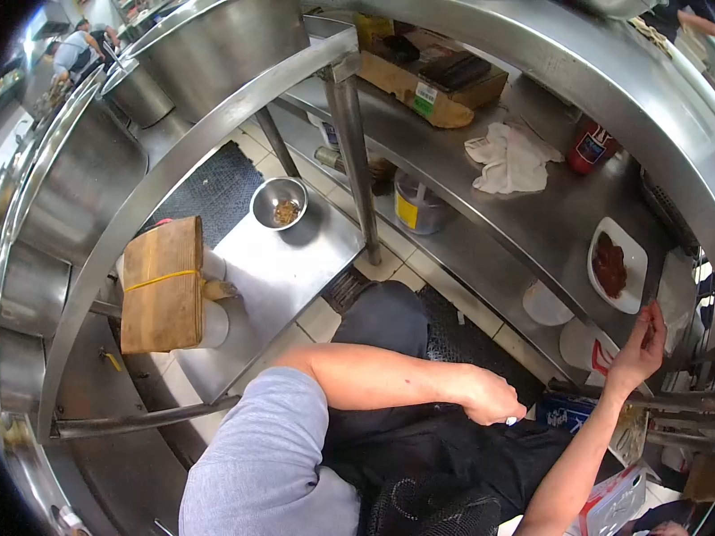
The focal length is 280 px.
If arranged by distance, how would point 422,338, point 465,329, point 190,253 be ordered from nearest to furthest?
point 422,338 → point 190,253 → point 465,329

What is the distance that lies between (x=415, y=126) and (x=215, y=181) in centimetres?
104.0

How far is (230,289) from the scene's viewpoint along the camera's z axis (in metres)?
0.705

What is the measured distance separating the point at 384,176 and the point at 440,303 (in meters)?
0.441

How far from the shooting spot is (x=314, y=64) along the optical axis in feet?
0.643

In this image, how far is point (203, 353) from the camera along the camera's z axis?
70.5 centimetres

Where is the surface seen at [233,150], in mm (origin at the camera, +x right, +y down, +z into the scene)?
(-648, -597, 1221)

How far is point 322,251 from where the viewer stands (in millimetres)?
768

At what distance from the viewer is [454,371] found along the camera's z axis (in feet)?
1.014

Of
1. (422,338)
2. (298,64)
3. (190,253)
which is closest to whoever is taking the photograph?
(298,64)

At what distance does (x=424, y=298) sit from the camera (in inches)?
34.81

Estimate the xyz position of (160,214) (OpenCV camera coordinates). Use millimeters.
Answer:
(-1032, -273, 1141)

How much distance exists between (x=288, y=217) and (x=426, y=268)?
0.480m

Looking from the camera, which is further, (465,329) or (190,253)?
(465,329)

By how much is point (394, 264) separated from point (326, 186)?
437 mm

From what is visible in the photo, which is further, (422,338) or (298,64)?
(422,338)

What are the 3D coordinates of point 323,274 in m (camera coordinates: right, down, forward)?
(-0.093, 0.017, 0.744)

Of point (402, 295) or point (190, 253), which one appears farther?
point (190, 253)

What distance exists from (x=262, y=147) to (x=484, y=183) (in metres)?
1.141

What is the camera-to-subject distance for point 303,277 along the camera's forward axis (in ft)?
2.410

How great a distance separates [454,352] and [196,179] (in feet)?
4.565

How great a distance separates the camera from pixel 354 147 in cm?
36.5

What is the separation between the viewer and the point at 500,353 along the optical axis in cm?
79.4
